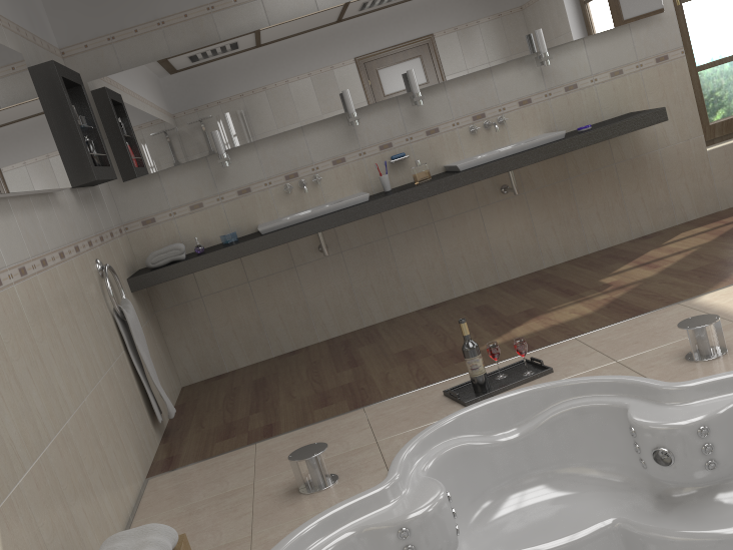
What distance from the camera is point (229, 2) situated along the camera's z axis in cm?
530

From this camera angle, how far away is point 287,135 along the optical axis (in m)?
5.43

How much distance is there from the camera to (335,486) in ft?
10.2

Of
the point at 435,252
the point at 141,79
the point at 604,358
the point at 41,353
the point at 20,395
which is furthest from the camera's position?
the point at 435,252

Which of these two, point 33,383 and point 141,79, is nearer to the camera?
point 33,383

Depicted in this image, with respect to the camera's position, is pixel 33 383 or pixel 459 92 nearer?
pixel 33 383

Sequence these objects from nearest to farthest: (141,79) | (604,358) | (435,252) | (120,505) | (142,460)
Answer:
1. (120,505)
2. (604,358)
3. (142,460)
4. (141,79)
5. (435,252)

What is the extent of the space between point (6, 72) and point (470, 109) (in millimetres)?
2886

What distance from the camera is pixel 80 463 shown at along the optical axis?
3.06 metres

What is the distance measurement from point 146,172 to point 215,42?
87 cm

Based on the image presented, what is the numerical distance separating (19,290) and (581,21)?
3812mm

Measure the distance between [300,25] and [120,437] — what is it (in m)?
2.74

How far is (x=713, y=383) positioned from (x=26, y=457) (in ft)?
7.22

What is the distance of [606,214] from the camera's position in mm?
5700

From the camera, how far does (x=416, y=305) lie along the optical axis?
563 centimetres

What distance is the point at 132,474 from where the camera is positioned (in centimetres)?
368

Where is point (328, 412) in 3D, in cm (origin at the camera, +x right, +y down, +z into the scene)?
(-17, 62, 402)

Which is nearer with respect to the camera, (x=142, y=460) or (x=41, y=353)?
(x=41, y=353)

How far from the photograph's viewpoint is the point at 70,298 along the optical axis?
3647mm

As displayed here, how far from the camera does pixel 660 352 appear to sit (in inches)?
136

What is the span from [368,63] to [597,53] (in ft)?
4.73

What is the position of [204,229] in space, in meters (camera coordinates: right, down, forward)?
(-0.99, -0.27, 5.44)

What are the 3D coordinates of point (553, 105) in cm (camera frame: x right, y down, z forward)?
(116, -105, 558)
